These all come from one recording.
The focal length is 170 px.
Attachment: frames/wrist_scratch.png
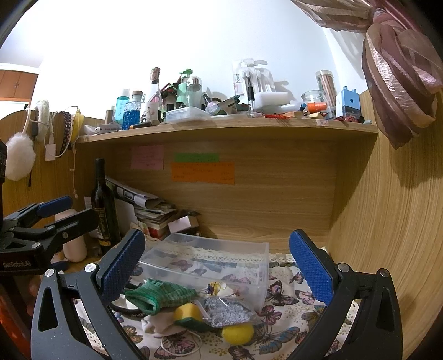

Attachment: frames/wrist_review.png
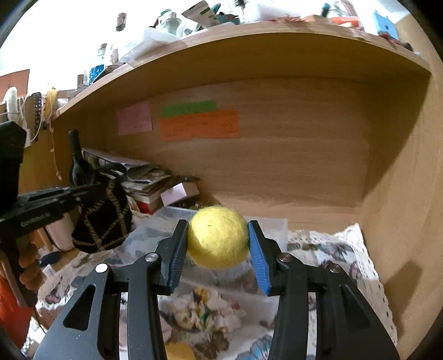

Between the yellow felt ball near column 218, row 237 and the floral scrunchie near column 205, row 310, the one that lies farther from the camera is the floral scrunchie.
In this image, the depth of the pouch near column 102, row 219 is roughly 0.17 m.
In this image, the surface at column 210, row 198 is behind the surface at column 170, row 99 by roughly 0.07 m.
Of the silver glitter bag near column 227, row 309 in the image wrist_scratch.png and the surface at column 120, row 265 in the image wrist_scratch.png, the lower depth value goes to the surface at column 120, row 265 in the image wrist_scratch.png.
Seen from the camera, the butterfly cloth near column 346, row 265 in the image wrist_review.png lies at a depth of 0.21 m.
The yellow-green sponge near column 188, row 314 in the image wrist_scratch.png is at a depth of 0.18 m.
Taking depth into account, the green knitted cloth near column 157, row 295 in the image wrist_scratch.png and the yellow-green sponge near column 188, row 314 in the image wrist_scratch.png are 0.05 m apart.
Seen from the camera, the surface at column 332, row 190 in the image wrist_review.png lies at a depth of 0.34 m.
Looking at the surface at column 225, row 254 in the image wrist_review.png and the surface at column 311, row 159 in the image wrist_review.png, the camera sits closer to the surface at column 225, row 254 in the image wrist_review.png.
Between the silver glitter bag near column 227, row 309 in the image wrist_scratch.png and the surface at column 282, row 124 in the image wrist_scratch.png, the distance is 0.31 m.
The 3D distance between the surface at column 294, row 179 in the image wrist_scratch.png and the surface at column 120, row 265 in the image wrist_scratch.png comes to 0.48 m.
